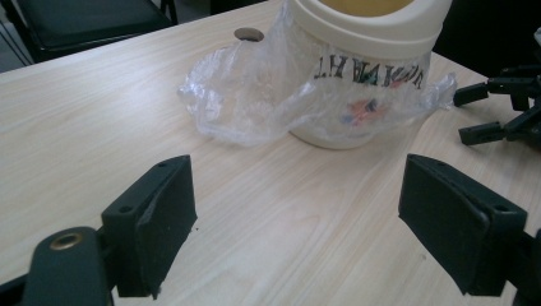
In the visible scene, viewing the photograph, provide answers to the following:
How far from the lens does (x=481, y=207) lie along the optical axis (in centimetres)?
6.5

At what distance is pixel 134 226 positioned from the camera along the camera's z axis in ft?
0.206

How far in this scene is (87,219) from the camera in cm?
22.1

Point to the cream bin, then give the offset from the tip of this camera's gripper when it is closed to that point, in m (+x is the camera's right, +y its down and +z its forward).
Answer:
(366,70), offset (0.067, -0.073, 0.107)

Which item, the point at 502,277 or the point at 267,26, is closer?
the point at 502,277

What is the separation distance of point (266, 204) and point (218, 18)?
0.367 m

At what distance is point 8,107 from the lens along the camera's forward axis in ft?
0.936

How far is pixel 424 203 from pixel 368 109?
0.174 m

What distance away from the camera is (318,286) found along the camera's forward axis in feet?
0.694

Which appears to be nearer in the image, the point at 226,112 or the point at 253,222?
the point at 253,222

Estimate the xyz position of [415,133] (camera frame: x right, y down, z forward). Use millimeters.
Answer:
(181, -25, 345)

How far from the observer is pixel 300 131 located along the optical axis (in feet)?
0.983

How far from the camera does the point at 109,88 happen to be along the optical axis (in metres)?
0.325

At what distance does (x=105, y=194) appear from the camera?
0.238m

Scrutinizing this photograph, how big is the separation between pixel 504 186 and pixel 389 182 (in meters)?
0.138

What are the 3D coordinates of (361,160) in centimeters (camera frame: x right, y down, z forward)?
(10.0, 0.7, 30.3)

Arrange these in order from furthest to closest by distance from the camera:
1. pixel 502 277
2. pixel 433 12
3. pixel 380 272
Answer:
pixel 380 272 > pixel 433 12 > pixel 502 277

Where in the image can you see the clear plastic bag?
[255,96]

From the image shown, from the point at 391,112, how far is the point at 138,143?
0.250 metres
